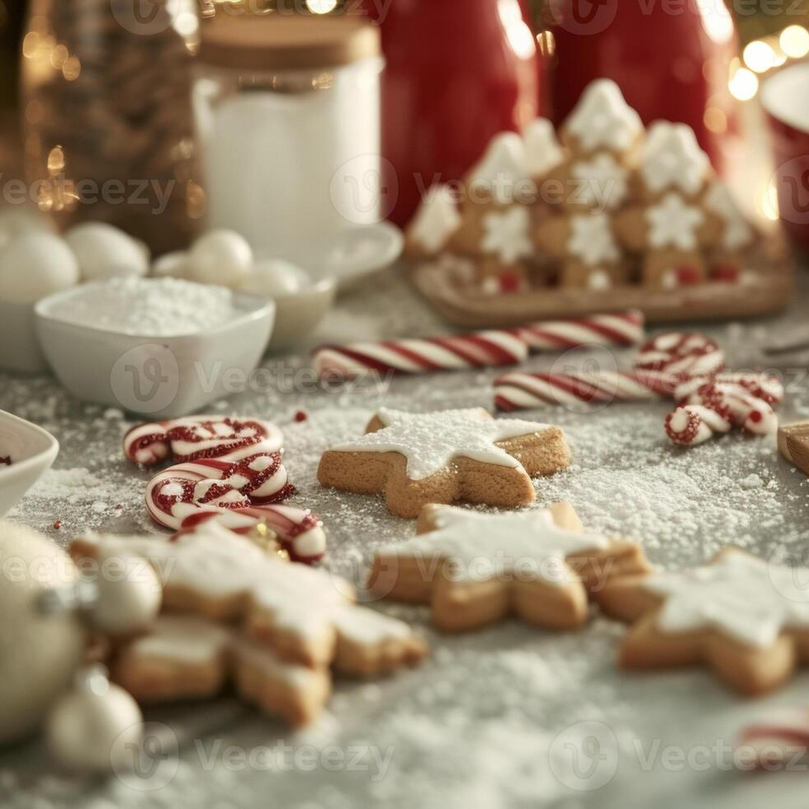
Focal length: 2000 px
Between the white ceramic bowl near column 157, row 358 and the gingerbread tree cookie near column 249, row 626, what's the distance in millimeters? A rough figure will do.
approx. 208 millimeters
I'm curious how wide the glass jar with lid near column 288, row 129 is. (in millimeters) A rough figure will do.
approx. 88 millimeters
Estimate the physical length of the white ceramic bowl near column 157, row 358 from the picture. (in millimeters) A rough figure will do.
approx. 88 millimeters
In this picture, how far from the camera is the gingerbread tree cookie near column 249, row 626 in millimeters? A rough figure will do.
approx. 627 millimeters
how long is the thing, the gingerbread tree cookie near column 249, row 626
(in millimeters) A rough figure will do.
approx. 114 millimeters
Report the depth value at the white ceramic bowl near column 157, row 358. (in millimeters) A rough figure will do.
approx. 805 millimeters
